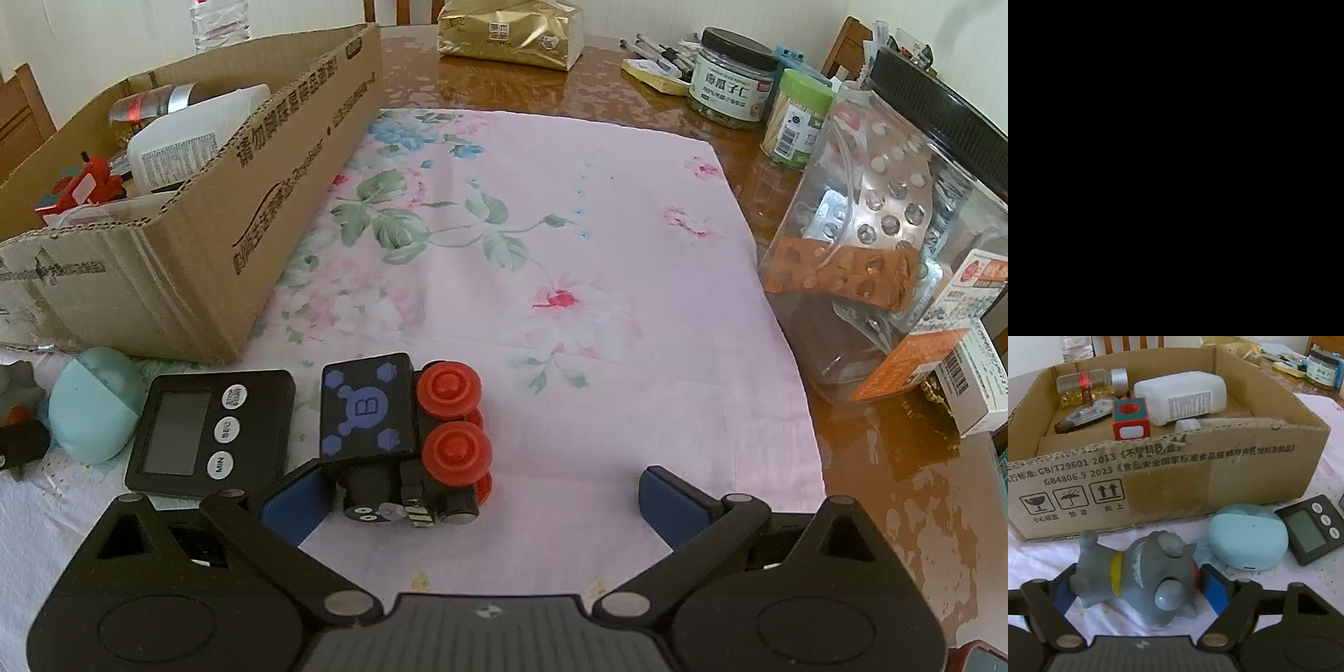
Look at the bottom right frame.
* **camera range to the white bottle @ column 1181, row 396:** 226mm
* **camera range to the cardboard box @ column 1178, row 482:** 158mm
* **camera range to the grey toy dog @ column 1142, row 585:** 117mm
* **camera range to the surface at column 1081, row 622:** 137mm
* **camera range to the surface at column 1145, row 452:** 136mm
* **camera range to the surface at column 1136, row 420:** 175mm
